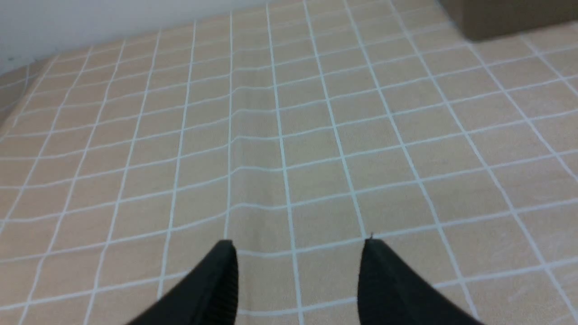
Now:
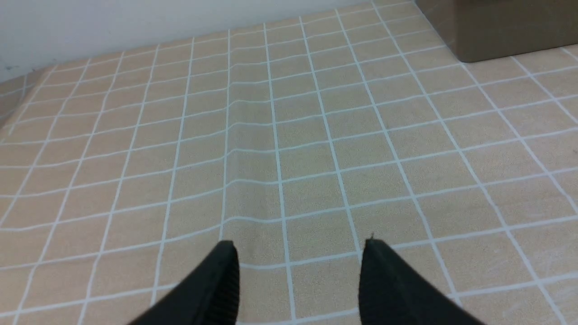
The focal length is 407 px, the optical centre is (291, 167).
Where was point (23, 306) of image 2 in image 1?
[32, 297]
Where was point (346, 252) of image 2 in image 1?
[351, 238]
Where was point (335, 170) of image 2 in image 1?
[339, 156]
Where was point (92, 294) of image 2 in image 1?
[100, 284]
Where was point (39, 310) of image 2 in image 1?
[49, 300]
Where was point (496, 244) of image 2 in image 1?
[503, 228]
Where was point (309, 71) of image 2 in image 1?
[313, 55]
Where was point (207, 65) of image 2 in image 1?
[209, 51]
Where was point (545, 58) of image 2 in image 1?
[554, 36]
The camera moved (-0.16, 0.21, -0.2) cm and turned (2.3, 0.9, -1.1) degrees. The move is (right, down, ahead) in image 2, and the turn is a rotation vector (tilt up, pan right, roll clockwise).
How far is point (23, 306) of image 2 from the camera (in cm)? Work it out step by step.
Match in image 1: (32, 297)
Lens distortion: small
With the camera's turn undone = (32, 297) rotated by (-2.3, -0.9, 1.1) degrees = (17, 311)
Disparity in x = 17 - 23 = -6 px, too small to triangulate
Depth by eye ~ 28.4 cm
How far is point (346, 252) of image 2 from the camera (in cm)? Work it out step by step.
Match in image 1: (351, 238)
Lens distortion: small
With the camera's turn undone = (351, 238) rotated by (-2.3, -0.9, 1.1) degrees = (343, 256)
Disparity in y = 256 - 252 = 4 px, too small to triangulate
Depth by eye ~ 27.6 cm
